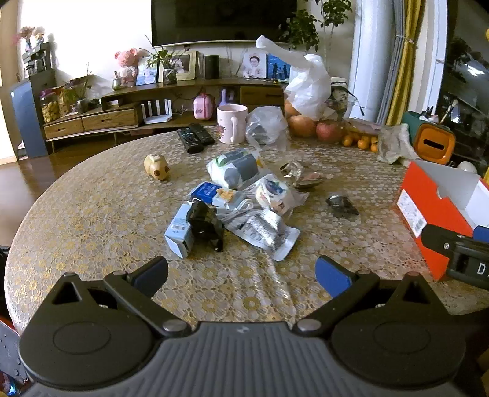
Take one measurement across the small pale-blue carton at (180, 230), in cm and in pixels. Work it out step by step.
True span: about 3.7 cm
Endpoints: (164, 232), (191, 230)
Span in the image = sqrt((191 - 164)^2 + (232 - 230)^2) = 27 px
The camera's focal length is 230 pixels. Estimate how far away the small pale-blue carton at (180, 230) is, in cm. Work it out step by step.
Distance = focal length * true span / span in the image = 230 * 3.7 / 27 = 31.5 cm
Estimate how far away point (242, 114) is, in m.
0.565
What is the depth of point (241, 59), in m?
1.711
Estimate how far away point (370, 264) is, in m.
0.295
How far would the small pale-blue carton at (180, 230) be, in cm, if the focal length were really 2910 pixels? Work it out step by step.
Distance = focal length * true span / span in the image = 2910 * 3.7 / 27 = 398.8 cm
